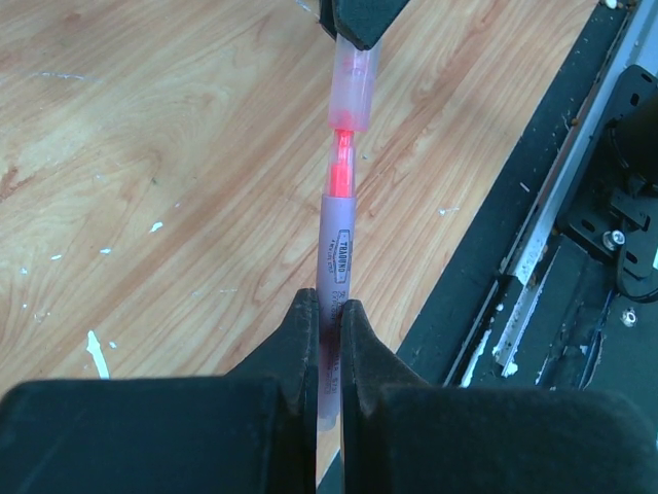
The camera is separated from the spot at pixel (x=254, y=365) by 8.5 centimeters.
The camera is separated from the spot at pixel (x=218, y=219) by 23.4 centimeters.
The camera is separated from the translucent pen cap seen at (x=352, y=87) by 12.5 centimeters.
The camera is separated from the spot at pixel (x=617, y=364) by 25.8 centimeters.
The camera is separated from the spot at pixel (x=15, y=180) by 21.5 centimeters.
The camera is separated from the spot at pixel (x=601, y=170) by 31.4 centimeters.
